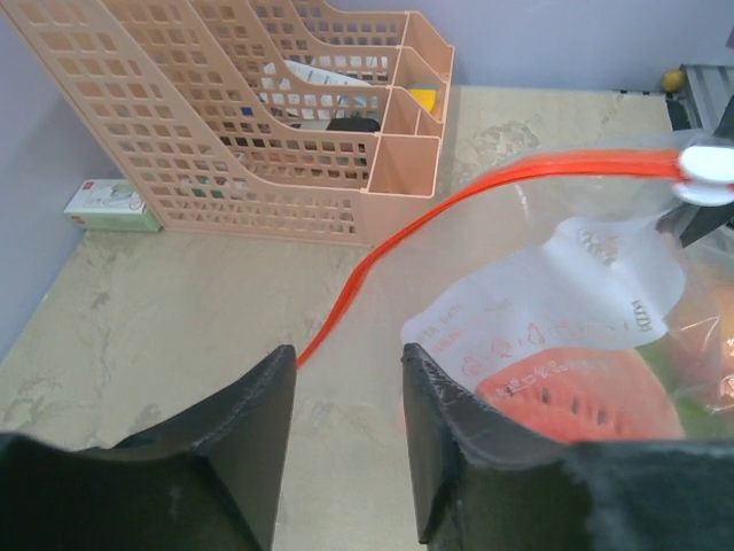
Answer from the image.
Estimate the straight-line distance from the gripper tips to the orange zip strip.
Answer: 9.9 cm.
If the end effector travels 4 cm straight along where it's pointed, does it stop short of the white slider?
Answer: No.
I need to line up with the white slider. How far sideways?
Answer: Right 9.7 cm.
